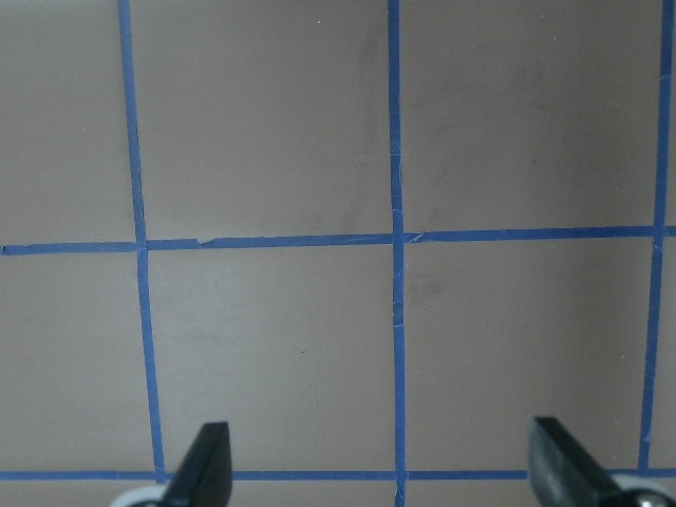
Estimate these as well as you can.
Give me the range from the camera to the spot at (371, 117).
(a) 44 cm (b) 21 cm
a
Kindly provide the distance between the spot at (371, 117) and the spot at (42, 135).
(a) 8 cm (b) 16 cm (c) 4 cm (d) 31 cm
d
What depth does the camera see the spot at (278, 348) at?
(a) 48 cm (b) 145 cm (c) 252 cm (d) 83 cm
a
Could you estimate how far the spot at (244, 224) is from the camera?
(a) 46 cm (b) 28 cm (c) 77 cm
a
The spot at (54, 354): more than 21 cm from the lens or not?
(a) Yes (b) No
a
